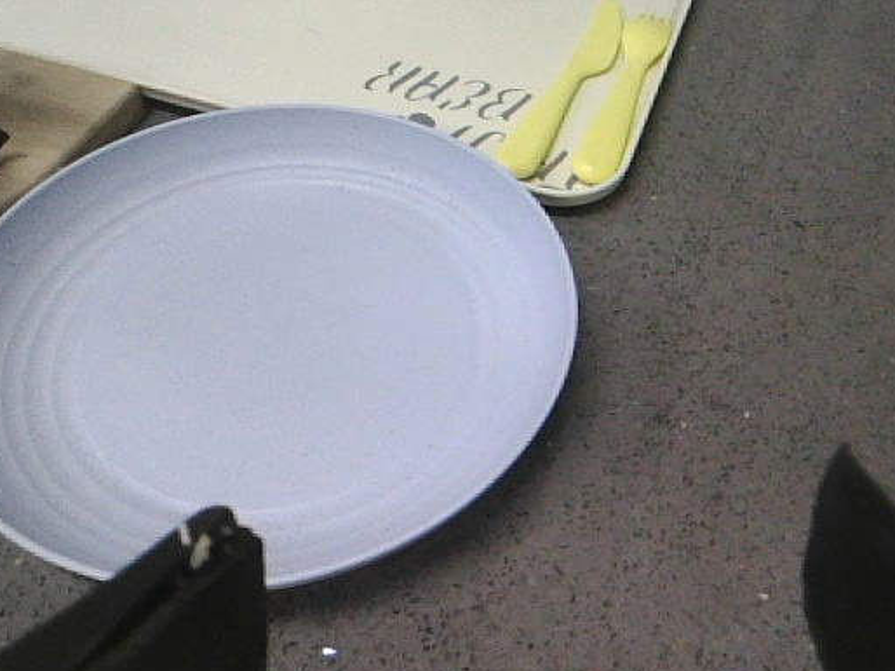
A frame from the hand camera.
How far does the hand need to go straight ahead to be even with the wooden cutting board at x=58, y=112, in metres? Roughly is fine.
0.31 m
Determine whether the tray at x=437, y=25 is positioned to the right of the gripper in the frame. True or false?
False
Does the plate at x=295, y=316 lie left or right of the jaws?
Left
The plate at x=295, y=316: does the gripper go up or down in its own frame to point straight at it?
Down
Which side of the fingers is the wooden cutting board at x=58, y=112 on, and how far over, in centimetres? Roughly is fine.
Left by 21 cm
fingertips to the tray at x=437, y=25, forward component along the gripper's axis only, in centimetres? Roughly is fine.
41 cm
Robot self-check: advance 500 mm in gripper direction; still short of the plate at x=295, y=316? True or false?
False
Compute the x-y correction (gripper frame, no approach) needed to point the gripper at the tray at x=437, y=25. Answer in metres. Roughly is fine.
Left by 0.05 m, up by 0.06 m
